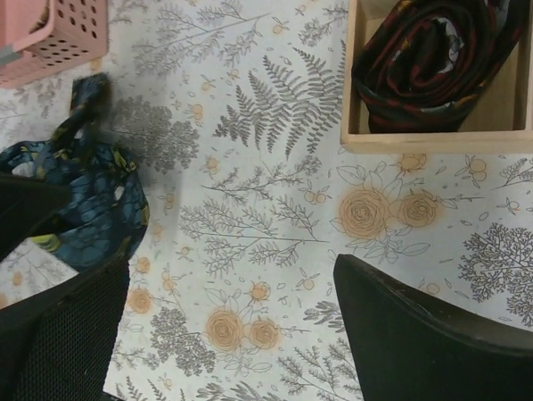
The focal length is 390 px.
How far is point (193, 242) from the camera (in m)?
0.395
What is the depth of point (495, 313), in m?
0.277
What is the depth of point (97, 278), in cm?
11.7
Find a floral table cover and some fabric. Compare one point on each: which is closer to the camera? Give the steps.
Floral table cover: pixel (481, 226), depth ≈ 28.2 cm
Fabric: pixel (442, 43), depth ≈ 23.4 cm
Comparison: 23.4 < 28.2
Closer: fabric
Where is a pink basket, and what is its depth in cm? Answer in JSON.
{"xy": [1, 54], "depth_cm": 41.3}
